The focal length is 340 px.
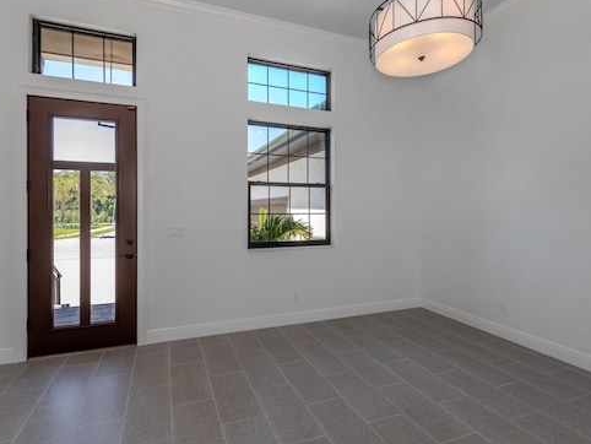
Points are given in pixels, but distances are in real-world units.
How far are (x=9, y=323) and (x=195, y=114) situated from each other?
2596 millimetres

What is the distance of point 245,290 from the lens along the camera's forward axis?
3868 millimetres

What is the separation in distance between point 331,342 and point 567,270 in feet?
7.52

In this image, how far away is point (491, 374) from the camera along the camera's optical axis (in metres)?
2.88

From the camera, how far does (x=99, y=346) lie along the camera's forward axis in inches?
132

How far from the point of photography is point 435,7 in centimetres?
171

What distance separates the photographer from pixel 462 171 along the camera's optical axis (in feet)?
13.4

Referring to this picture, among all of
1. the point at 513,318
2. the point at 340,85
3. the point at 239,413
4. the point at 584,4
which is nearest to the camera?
the point at 239,413

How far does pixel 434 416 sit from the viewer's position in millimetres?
2314

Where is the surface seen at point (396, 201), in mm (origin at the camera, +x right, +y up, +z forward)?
(1387, 287, 4620)

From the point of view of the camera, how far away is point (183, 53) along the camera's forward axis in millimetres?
3497

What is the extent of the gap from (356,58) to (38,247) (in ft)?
13.5

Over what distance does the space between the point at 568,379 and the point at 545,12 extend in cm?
330

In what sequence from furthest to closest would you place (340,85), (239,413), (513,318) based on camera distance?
(340,85) > (513,318) > (239,413)

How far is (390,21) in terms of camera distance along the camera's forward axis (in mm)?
1860

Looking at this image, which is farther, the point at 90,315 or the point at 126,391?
the point at 90,315

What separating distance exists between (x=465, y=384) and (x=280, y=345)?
1688mm

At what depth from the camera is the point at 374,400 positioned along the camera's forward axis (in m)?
2.50

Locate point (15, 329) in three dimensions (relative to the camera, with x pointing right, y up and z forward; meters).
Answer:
(-2.52, -0.96, 3.05)

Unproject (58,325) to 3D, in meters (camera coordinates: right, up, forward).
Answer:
(-2.25, -0.98, 3.22)

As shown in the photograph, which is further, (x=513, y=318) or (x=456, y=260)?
(x=456, y=260)

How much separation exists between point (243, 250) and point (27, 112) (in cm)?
241

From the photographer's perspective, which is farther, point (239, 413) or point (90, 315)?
point (90, 315)
